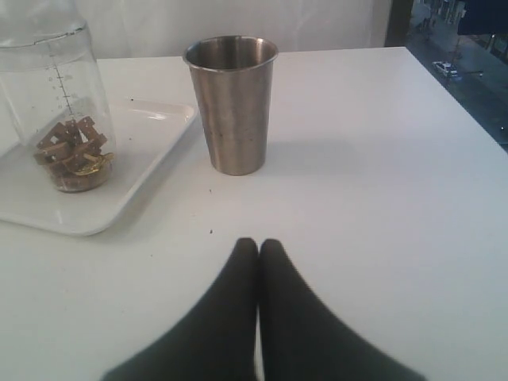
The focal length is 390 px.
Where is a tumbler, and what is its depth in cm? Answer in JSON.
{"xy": [232, 104], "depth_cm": 34.9}
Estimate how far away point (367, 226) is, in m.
0.347
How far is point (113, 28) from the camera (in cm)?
72.0
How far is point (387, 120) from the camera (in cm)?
50.3
